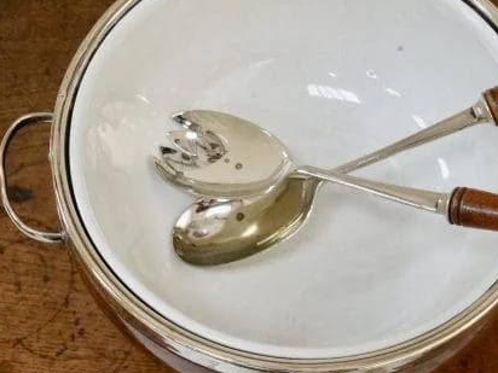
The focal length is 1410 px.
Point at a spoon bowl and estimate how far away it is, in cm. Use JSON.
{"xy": [233, 227], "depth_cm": 75.5}
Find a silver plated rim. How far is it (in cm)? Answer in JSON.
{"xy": [249, 359], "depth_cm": 63.9}
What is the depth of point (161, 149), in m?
0.76
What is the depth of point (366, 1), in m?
0.79
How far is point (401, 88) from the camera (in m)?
0.81
